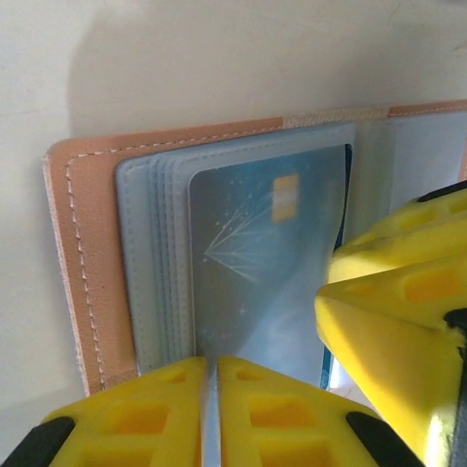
[request] Taking the light blue card located at (251, 253) as the reference point, is the tan holder located at (90, 282) to the right or to the left in the picture?
[reply] left
[request] Which vertical image direction should the gripper follow to line up with the tan holder located at (90, 282)?
[reply] up
